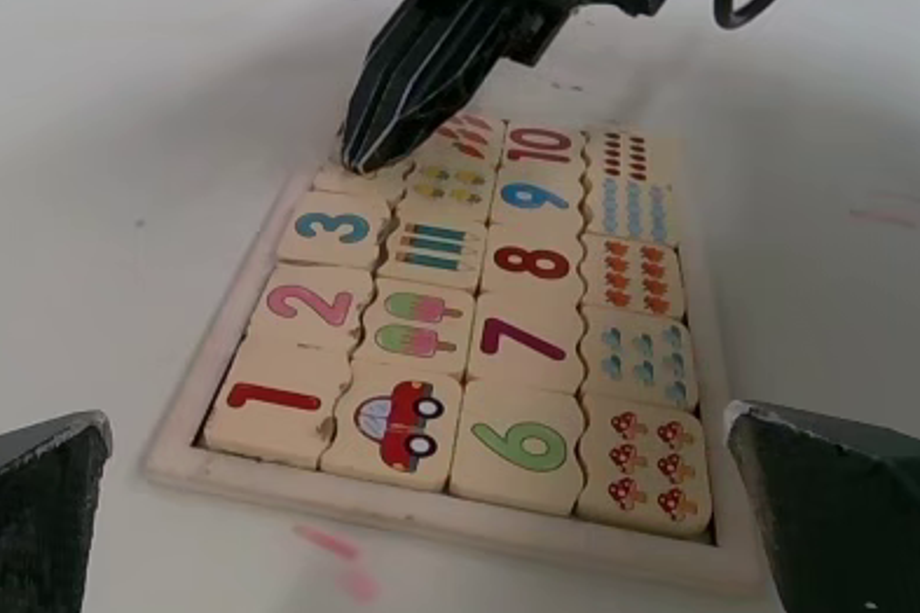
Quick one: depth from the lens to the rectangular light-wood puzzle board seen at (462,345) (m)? 0.234m
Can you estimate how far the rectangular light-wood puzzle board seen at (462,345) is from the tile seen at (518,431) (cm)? 3.1cm
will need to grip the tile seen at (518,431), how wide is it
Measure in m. 0.026m
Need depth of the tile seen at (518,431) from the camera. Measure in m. 0.211m
